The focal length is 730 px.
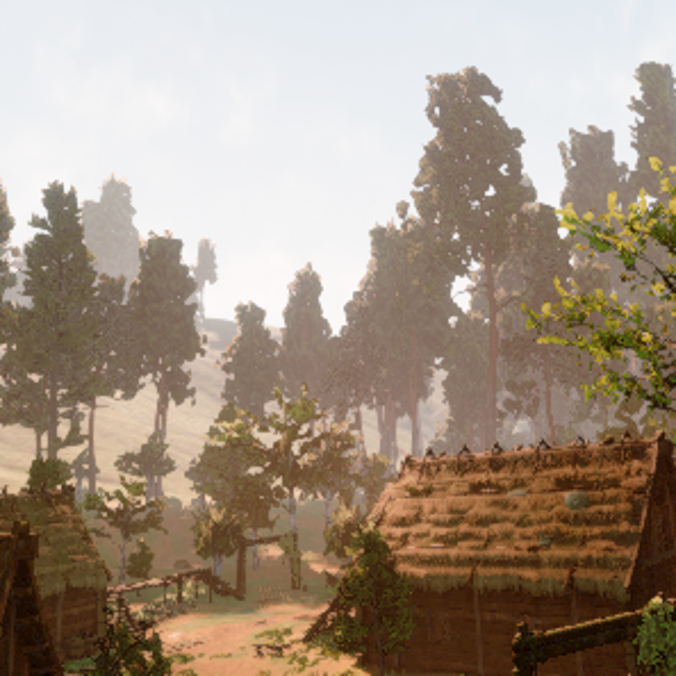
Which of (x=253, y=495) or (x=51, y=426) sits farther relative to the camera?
(x=51, y=426)

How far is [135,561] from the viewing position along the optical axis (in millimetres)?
51711

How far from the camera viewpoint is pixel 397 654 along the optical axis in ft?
95.9

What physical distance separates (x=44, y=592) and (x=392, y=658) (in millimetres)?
17789

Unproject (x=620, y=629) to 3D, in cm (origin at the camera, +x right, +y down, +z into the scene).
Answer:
(529, 539, 1308)

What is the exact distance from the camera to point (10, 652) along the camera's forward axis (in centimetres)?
1999

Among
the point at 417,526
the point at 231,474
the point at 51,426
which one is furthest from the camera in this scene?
the point at 51,426

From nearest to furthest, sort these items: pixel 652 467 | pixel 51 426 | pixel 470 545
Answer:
pixel 652 467 < pixel 470 545 < pixel 51 426

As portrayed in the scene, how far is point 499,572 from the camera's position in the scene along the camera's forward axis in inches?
1026

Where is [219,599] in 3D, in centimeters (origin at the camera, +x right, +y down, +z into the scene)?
(-687, 1636, 4824)

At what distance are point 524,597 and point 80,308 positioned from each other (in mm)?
66622

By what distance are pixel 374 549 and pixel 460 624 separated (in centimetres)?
431

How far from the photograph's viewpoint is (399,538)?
30823mm

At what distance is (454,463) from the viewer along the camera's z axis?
32.3 m

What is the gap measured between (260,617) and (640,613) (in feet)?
105

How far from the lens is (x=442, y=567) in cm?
2797

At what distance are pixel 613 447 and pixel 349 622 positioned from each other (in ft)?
38.3

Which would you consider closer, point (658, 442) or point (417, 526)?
point (658, 442)

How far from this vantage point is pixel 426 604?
93.5ft

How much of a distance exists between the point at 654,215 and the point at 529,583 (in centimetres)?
1332

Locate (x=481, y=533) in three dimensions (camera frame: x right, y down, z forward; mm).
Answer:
(5740, 7556, 27965)

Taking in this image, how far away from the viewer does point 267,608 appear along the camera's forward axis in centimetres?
4489
